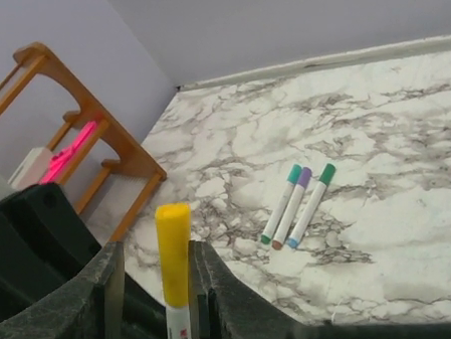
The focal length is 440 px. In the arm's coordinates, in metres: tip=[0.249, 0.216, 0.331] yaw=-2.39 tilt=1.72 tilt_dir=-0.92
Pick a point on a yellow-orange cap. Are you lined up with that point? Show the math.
Yellow-orange cap: pixel (173, 213)
Where the gripper would land if lowered vertically: (161, 252)
Gap right in the image ~ 0.010 m
Gap up in the image ~ 0.005 m
Image right, in the arm's axes = (cos(yaw), sin(yaw)) = (cos(-2.39), sin(-2.39)) = (-0.731, -0.683)
Image up, in the arm's axes = (-sin(yaw), cos(yaw)) = (0.683, -0.731)
Move = gap right * image right + gap up * image up = 0.010 * (-0.731, -0.683) + 0.005 * (0.683, -0.731) = (-0.004, -0.010) m
Goal = tip + move = (0.249, 0.216) + (-0.004, -0.010) = (0.245, 0.206) m
Length of the move = sqrt((-0.004)**2 + (-0.010)**2) = 0.011 m
Lined up (within 0.02 m)? 0.011 < 0.02, so yes
